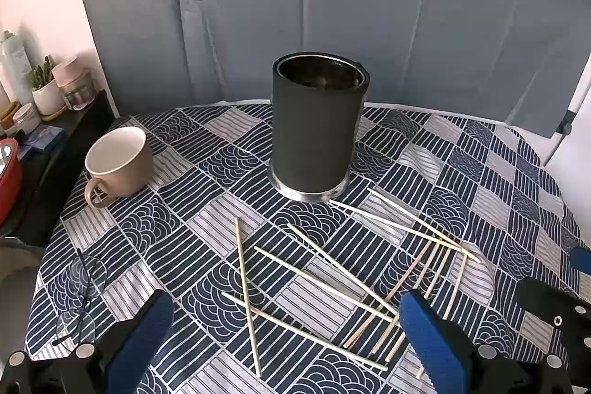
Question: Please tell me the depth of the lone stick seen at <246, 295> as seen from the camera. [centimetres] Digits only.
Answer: 28.5

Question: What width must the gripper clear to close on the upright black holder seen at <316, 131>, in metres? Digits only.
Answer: 0.100

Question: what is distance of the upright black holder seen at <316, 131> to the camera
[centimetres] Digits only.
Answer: 28.9

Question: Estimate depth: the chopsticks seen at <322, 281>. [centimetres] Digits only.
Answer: 30.5

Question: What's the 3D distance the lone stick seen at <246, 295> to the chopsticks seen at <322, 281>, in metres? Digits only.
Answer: 0.086

